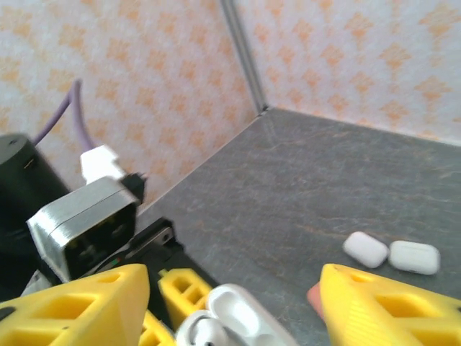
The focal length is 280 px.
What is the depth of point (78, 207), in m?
0.129
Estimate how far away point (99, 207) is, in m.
0.132
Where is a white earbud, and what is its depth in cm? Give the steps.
Pixel: (209, 331)
Edge pixels: (191, 331), (225, 331)
Size in the image = 225 − 191 = 34 px
Actual size ≈ 1.7 cm
Depth = focal length × actual size ÷ size in the image = 280 × 1.7 ÷ 34 = 14.0 cm
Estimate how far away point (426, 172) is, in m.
0.516
